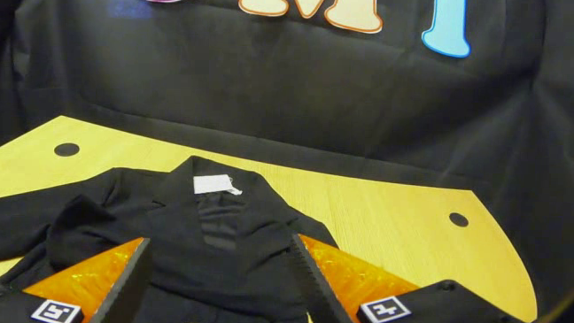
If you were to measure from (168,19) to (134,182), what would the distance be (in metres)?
0.496

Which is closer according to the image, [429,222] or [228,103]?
[429,222]

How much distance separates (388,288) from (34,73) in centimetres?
102.0

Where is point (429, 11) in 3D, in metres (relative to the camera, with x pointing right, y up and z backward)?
(0.408, 0.424, -0.615)

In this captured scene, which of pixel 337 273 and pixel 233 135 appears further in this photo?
pixel 233 135

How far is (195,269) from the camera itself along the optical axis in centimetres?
30.9

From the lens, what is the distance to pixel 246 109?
75.0 centimetres

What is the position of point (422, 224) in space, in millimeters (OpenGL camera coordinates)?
(274, -142, -525)

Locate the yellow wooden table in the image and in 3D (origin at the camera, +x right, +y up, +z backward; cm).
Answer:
(392, 225), at (20.1, -13.3, -50.6)

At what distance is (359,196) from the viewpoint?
0.573 metres

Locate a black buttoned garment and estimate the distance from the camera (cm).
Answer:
[205,287], 28.8 cm

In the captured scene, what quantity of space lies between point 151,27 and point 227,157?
443 mm

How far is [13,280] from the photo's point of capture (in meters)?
0.182

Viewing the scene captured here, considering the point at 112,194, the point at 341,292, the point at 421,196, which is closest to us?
the point at 341,292

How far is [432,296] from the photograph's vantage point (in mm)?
83

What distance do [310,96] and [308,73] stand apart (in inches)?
2.68

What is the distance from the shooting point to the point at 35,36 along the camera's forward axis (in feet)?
1.814

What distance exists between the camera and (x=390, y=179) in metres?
0.884

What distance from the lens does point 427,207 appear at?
586 mm
